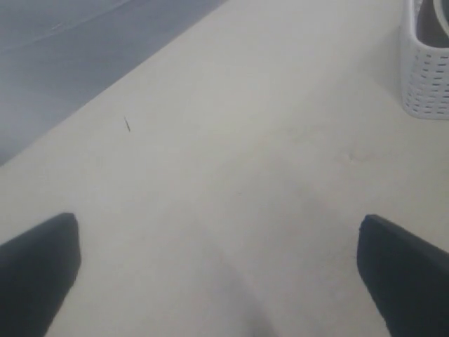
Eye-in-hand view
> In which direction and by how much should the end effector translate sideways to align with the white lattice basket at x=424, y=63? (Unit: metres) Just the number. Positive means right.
+0.142
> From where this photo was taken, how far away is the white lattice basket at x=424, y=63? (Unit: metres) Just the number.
0.249
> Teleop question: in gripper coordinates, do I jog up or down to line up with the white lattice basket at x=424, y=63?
up
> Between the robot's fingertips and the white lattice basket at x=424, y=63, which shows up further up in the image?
the white lattice basket at x=424, y=63
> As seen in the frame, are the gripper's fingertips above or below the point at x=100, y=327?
above
